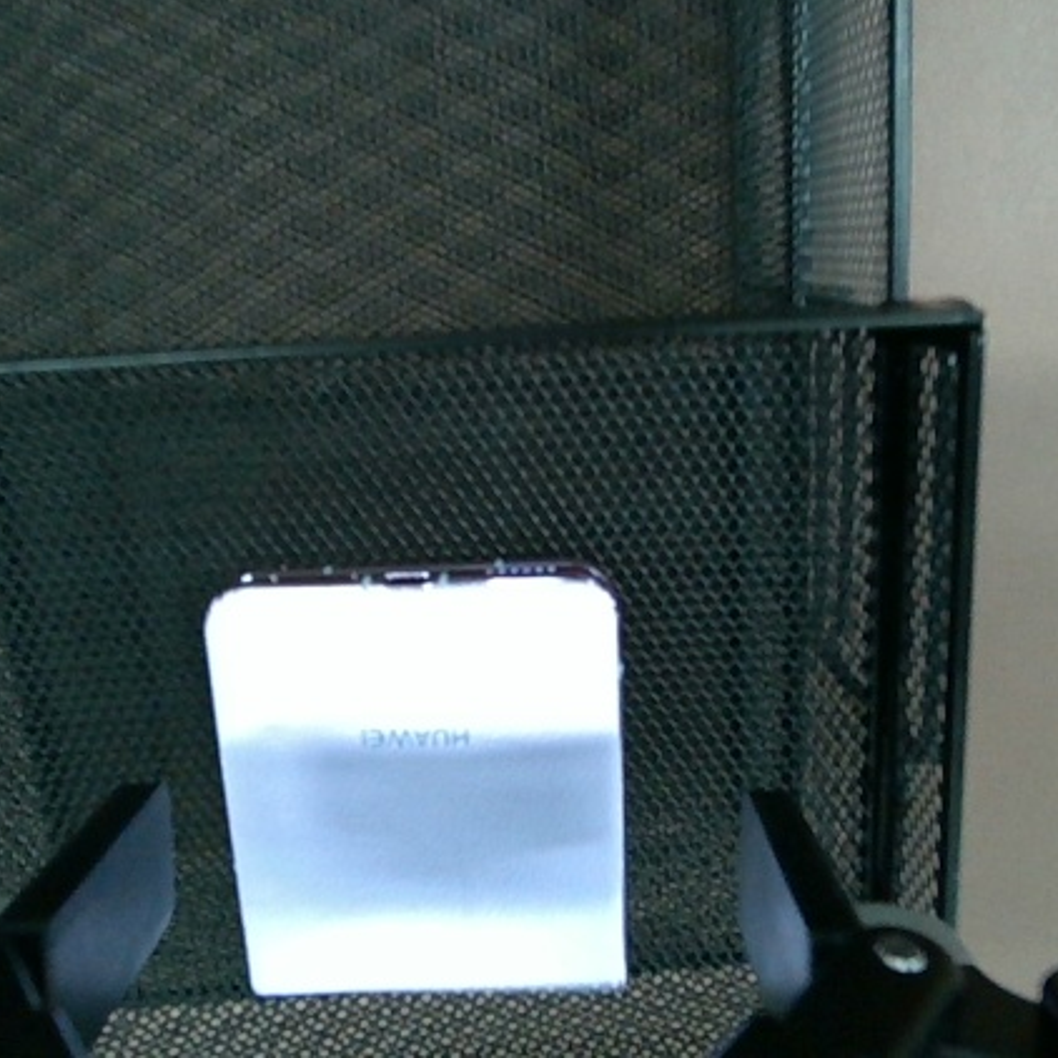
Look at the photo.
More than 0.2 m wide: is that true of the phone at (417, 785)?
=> no
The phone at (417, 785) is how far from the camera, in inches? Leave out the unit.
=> 7.1
